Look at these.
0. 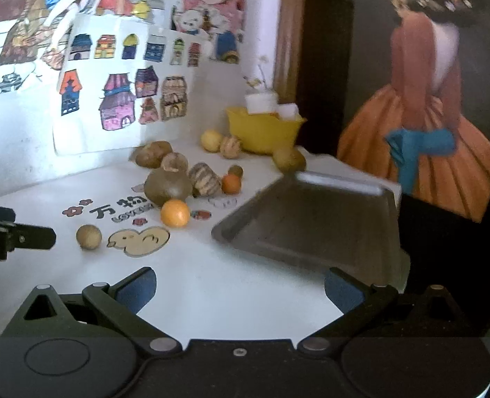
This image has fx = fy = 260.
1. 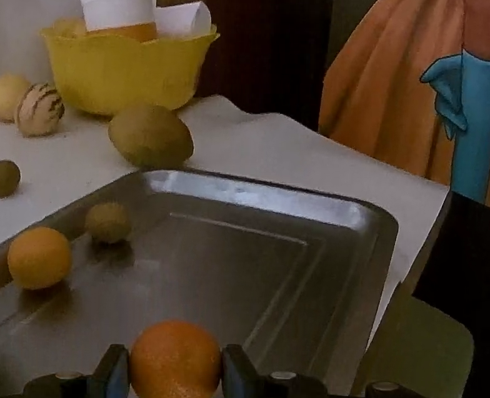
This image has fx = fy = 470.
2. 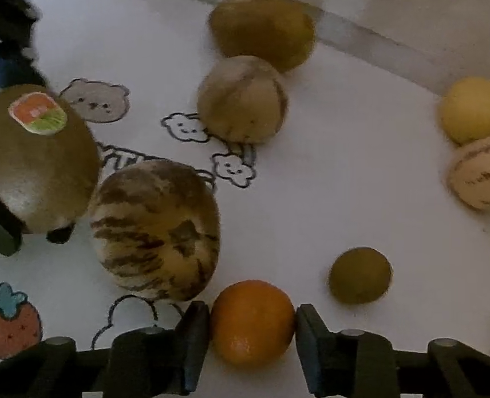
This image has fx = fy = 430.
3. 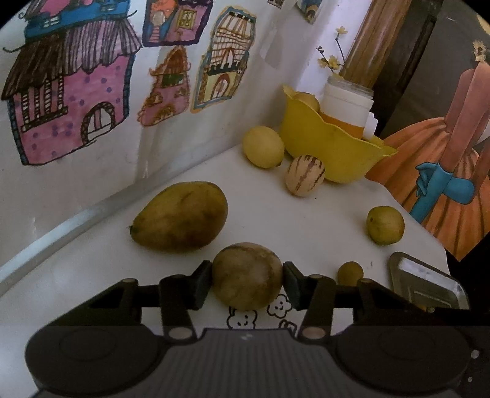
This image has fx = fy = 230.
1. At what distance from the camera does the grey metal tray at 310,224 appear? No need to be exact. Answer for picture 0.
337 millimetres
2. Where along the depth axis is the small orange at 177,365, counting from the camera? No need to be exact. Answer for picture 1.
134 millimetres
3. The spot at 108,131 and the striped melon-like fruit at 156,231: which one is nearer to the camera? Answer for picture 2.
the striped melon-like fruit at 156,231
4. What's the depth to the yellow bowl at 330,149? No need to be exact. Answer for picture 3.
295 millimetres
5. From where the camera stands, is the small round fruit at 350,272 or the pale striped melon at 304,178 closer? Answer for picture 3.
the small round fruit
